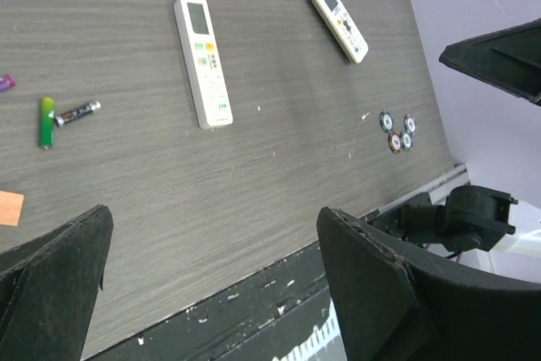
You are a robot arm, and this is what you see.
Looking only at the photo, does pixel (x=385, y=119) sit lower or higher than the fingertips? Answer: Higher.
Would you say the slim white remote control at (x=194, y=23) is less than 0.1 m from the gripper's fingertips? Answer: No.
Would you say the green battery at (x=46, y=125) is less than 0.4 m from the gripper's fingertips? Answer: Yes.
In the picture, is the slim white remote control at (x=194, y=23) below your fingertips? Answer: No.
